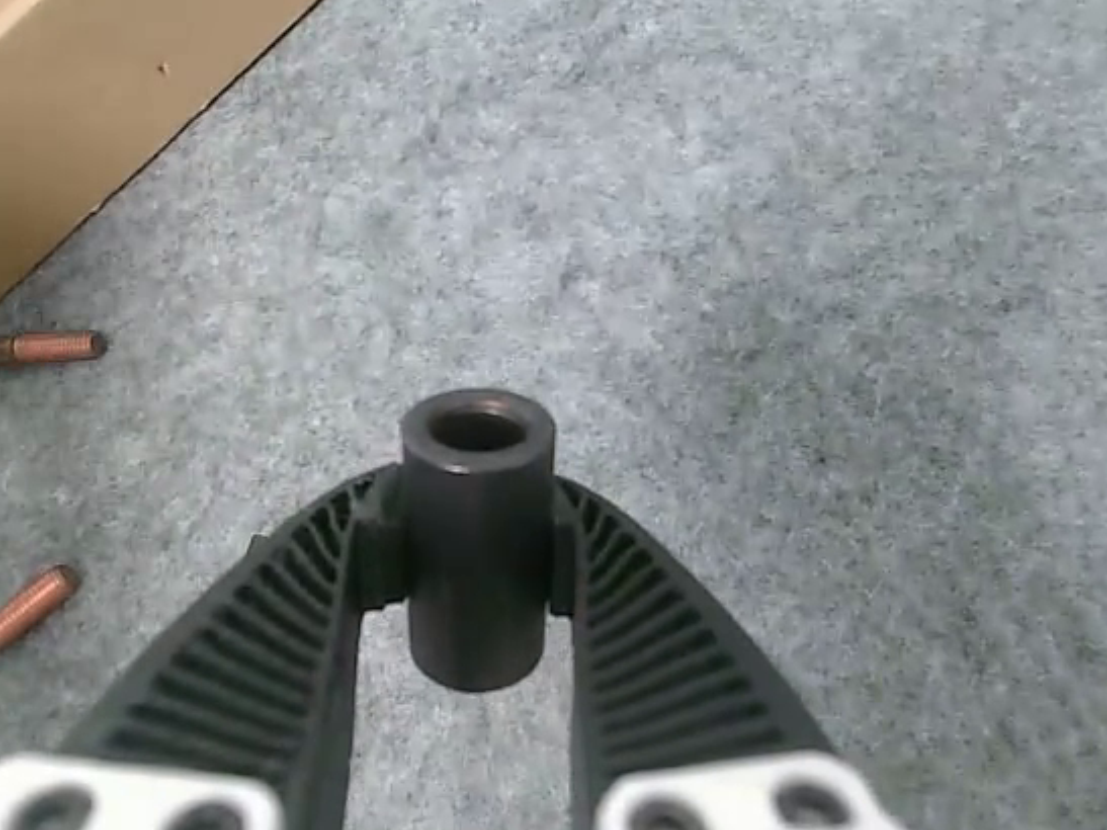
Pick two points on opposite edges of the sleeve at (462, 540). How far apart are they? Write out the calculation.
Actual size: about 1.9 cm
Edges: (405, 540), (553, 540)
Size in the image = 553 - 405 = 148 px
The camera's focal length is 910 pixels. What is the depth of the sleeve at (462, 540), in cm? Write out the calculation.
Depth = focal length * actual size / size in the image = 910 * 1.9 / 148 = 11.7 cm
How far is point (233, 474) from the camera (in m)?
0.26
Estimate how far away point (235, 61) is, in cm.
31.3
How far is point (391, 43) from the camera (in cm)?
30.7
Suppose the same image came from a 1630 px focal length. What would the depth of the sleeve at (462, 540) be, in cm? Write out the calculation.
Depth = focal length * actual size / size in the image = 1630 * 1.9 / 148 = 20.9 cm
